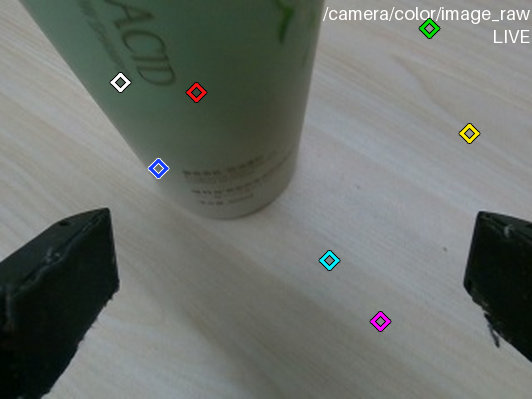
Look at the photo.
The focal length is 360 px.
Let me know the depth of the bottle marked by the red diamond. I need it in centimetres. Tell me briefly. Somewhere near 9.3 centimeters.
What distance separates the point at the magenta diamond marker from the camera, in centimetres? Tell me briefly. 16.8 centimeters, roughly.
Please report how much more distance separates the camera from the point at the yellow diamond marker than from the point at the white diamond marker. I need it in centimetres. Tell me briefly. Estimated 11.3 centimeters.
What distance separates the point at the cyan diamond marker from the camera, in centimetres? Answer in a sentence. I'd estimate 17.8 centimeters.
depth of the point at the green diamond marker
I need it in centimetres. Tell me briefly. Somewhere near 23.2 centimeters.
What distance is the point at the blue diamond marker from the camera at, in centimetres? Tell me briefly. Estimated at 14.1 centimeters.
